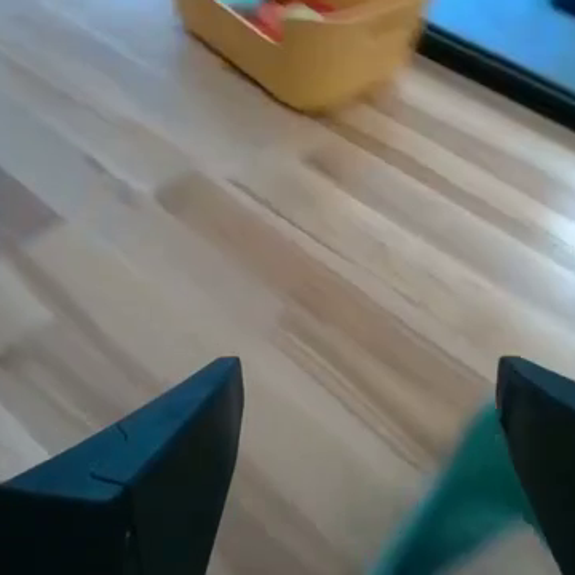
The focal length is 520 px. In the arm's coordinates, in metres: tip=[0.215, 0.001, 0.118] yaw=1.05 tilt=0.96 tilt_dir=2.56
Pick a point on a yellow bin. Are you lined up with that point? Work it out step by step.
Yellow bin: at (336, 55)
Where the gripper would land, going straight down: (321, 515)
Error right in the image ~ 0.004 m
Error up in the image ~ 0.279 m
Image right, in the arm's axes = (cos(yaw), sin(yaw)) = (cos(1.05), sin(1.05)) = (0.498, 0.867)
Image up, in the arm's axes = (-sin(yaw), cos(yaw)) = (-0.867, 0.498)
Move = error right * image right + error up * image up = 0.004 * (0.498, 0.867) + 0.279 * (-0.867, 0.498) = (-0.240, 0.142) m
New position = tip + move = (0.215, 0.001) + (-0.240, 0.142) = (-0.025, 0.143) m
Length of the move = sqrt((-0.240)**2 + 0.142**2) = 0.279 m
Lined up (within 0.02 m)? 0.279 >= 0.02, so no
